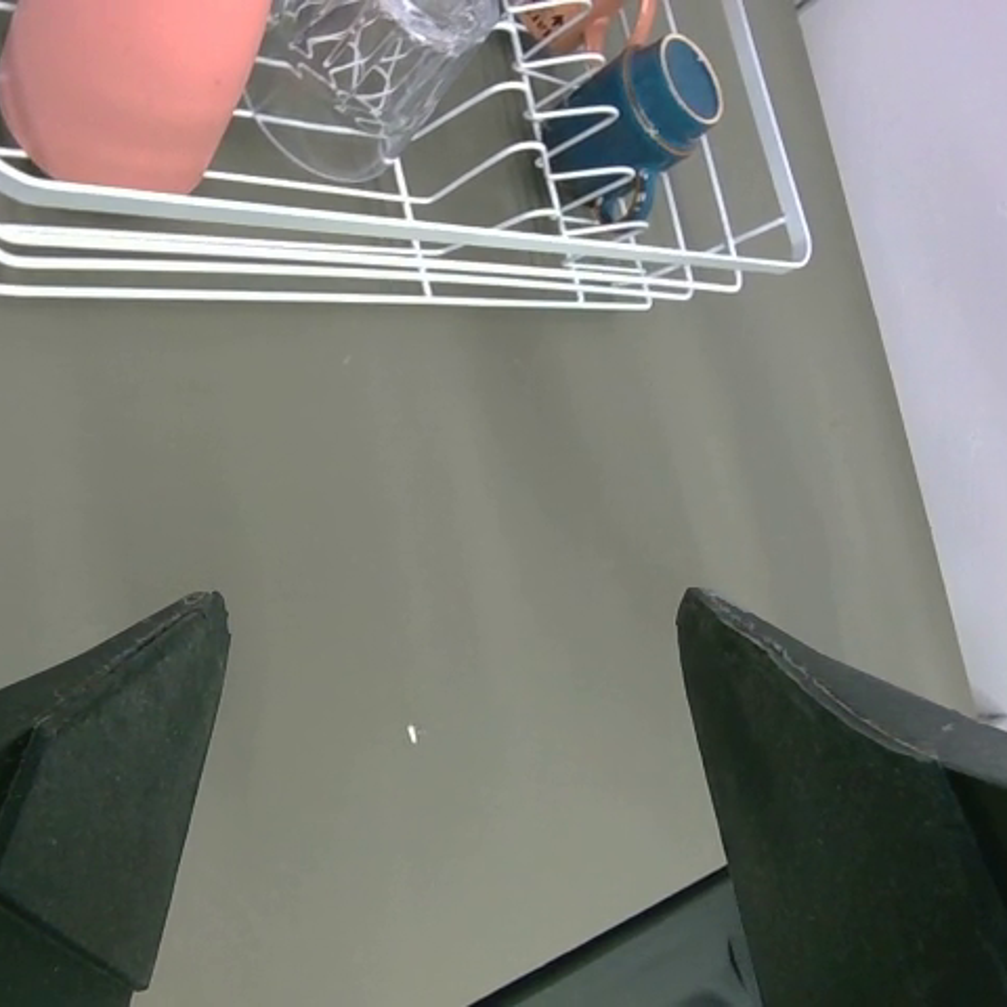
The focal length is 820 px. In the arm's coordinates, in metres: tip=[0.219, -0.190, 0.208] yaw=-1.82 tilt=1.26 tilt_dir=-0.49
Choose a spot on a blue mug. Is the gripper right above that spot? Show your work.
Blue mug: pixel (666, 93)
Going straight down, the gripper lands at: (140, 686)
Offset right in the image ≈ 0.192 m
Offset up in the image ≈ 0.295 m
Image right, in the arm's axes = (cos(yaw), sin(yaw)) = (cos(-1.82), sin(-1.82)) = (-0.247, -0.969)
Image up, in the arm's axes = (-sin(yaw), cos(yaw)) = (0.969, -0.247)
Move = offset right * image right + offset up * image up = 0.192 * (-0.247, -0.969) + 0.295 * (0.969, -0.247) = (0.238, -0.259) m
New position = tip + move = (0.219, -0.190) + (0.238, -0.259) = (0.457, -0.449) m
Length of the move = sqrt(0.238^2 + (-0.259)^2) = 0.352 m
Lined up (within 0.02 m)? 0.352 >= 0.02, so no
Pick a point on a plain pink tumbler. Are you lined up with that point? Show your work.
Plain pink tumbler: pixel (120, 93)
Going straight down, the gripper lands at: (140, 686)
Offset right in the image ≈ -0.052 m
Offset up in the image ≈ 0.171 m
Image right, in the arm's axes = (cos(yaw), sin(yaw)) = (cos(-1.82), sin(-1.82)) = (-0.247, -0.969)
Image up, in the arm's axes = (-sin(yaw), cos(yaw)) = (0.969, -0.247)
Move = offset right * image right + offset up * image up = -0.052 * (-0.247, -0.969) + 0.171 * (0.969, -0.247) = (0.179, 0.008) m
New position = tip + move = (0.219, -0.190) + (0.179, 0.008) = (0.398, -0.182) m
Length of the move = sqrt(0.179^2 + 0.008^2) = 0.179 m
Lined up (within 0.02 m)? 0.179 >= 0.02, so no
